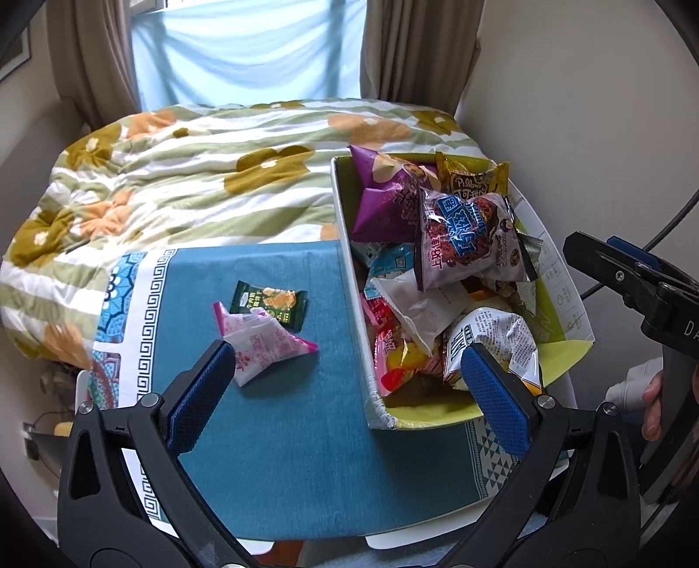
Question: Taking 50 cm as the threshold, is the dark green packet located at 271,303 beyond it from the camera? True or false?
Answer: False

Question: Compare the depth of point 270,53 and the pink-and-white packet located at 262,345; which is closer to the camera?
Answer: pink-and-white packet located at 262,345

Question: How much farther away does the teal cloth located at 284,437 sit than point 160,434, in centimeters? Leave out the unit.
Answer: 19.2

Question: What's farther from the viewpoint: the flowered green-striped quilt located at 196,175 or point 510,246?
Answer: flowered green-striped quilt located at 196,175

